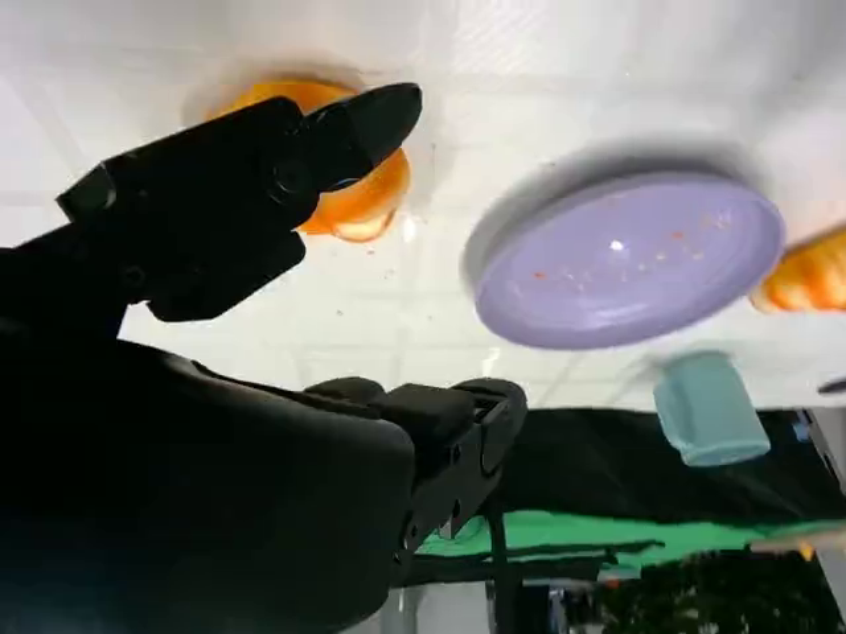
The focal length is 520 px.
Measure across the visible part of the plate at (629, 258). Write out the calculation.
True size ≈ 19.2 cm
Opposite edges: (476, 307), (778, 214)
Size in pixels = √((778 - 476)² + (307 - 214)²) = 316 px
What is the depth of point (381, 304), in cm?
39.5
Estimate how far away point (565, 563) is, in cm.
124.8
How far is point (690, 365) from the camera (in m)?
0.519
